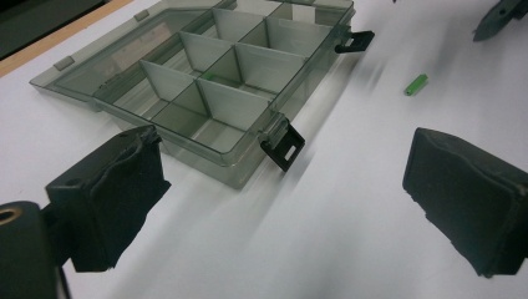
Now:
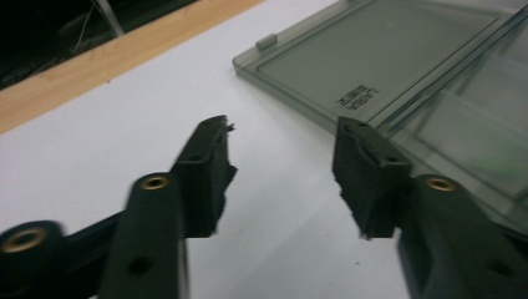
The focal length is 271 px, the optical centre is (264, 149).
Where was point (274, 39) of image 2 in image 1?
[70, 58]
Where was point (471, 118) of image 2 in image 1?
[159, 71]
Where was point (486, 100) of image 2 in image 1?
[201, 60]
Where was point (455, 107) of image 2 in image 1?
[149, 67]
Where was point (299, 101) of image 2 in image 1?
[76, 96]
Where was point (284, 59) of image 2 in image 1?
[79, 72]
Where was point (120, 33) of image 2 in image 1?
hidden
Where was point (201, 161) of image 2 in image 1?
on the gripper
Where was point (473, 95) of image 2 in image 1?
[195, 60]
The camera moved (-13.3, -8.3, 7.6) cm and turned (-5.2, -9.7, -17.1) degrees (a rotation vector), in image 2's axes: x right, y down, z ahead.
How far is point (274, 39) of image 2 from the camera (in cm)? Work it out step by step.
Same point in image 1: (70, 58)
Lens distortion: small
Without the rotation = (70, 58) rotated by (5.2, 9.7, 17.1) degrees = (161, -5)
Parallax in x = 161 - 274 = -113 px
Pixels from centre = 161 - 264 = -103 px
Depth = (focal length * move right - pixels from centre * move ahead) / parallax = (271 * (-13.3) - (-103) * 7.6) / (-113) = (-3604.3 - (-782.8)) / (-113) = -2821.5 / (-113) = 25.0 cm
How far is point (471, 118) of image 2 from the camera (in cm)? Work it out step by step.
Same point in image 1: (159, 71)
Lens distortion: small
Without the rotation = (159, 71) rotated by (5.2, 9.7, 17.1) degrees = (236, 27)
Parallax in x = 236 - 471 = -235 px
Pixels from centre = 236 - 264 = -28 px
Depth = (focal length * move right - pixels from centre * move ahead) / parallax = (271 * (-13.3) - (-28) * 7.6) / (-235) = (-3604.3 - (-212.8)) / (-235) = -3391.5 / (-235) = 14.4 cm
